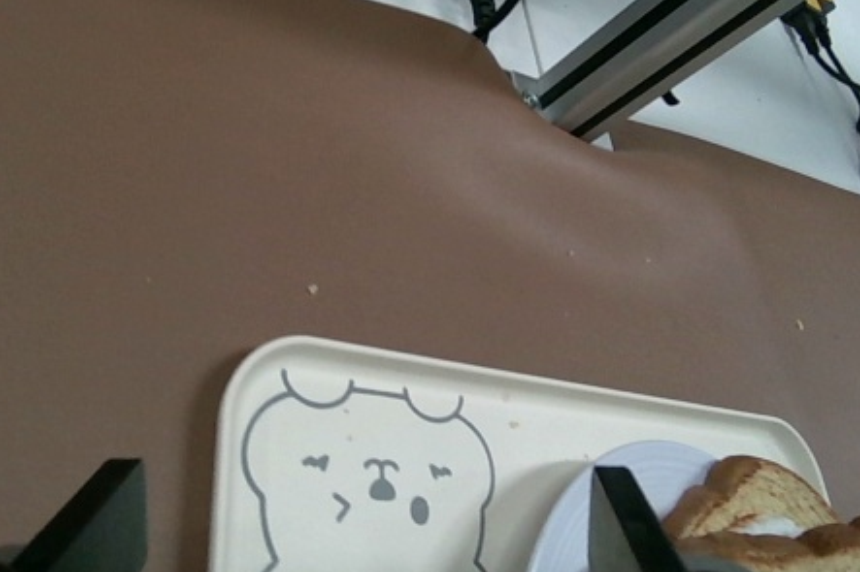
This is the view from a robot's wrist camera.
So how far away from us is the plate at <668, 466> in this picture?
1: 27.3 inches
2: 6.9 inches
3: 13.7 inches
3: 13.7 inches
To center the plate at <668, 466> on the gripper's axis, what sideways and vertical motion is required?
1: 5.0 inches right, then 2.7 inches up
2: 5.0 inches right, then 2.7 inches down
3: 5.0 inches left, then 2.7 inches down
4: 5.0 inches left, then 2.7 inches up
2: 5.0 inches right, then 2.7 inches down
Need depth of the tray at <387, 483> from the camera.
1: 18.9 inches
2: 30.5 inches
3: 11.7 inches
3: 11.7 inches
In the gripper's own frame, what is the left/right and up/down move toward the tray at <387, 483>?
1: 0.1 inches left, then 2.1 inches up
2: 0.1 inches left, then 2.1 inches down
2: 0.1 inches left, then 2.1 inches down
